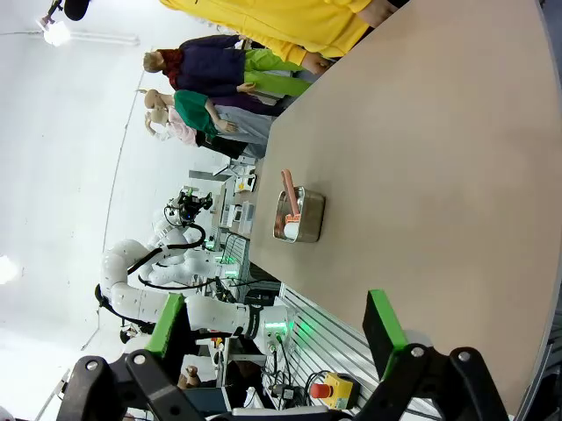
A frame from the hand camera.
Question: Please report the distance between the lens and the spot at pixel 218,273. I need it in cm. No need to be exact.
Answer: 236 cm.

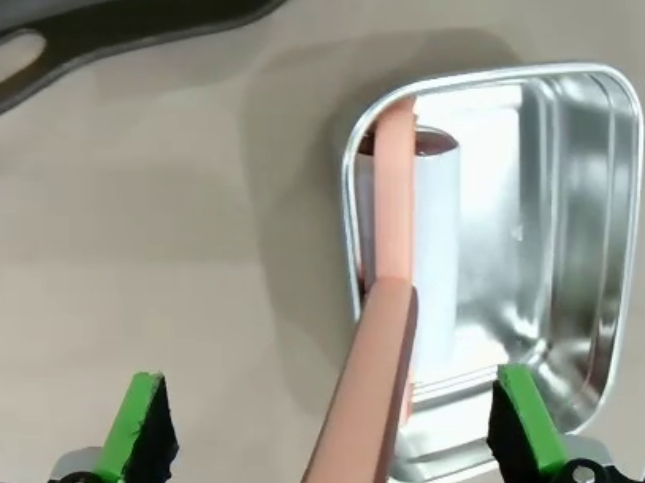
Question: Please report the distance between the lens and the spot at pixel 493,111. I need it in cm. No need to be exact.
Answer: 25 cm.

